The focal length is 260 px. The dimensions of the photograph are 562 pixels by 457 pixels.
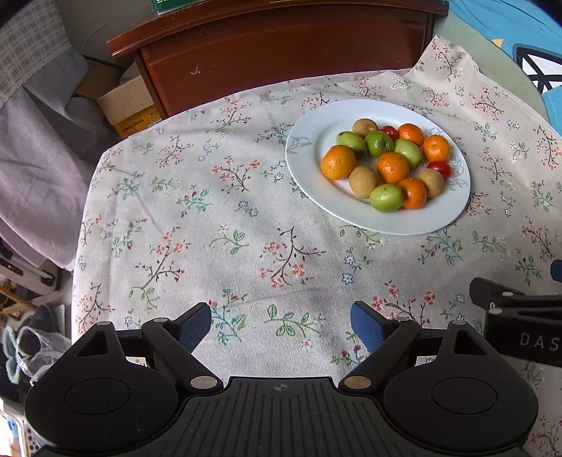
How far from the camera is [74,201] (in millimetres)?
417

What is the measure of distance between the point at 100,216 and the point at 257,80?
28.1cm

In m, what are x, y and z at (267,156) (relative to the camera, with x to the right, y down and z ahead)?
(-0.016, -0.093, 0.274)

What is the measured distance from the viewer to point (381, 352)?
2.96 inches

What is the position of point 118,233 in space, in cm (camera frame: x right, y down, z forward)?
(-18.1, -1.0, 25.0)

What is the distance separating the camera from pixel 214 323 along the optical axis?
0.194 m

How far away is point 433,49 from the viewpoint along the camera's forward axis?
0.261 m

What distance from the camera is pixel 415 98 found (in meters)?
0.315

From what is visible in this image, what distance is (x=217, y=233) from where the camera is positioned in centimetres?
23.7

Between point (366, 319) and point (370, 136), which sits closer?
point (366, 319)

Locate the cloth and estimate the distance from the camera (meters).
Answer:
(211, 229), 0.240 meters

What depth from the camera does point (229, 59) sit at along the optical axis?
284 millimetres

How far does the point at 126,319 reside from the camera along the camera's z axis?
200 millimetres

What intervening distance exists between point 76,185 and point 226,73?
369 millimetres

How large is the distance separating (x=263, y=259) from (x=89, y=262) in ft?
0.649

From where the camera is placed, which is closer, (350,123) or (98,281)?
(98,281)

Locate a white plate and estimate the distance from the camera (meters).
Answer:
(309, 165), 0.249 meters

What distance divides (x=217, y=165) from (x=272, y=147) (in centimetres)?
6.5

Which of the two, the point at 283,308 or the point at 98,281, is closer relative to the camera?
the point at 283,308

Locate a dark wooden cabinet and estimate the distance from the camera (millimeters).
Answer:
[281, 53], 293 millimeters
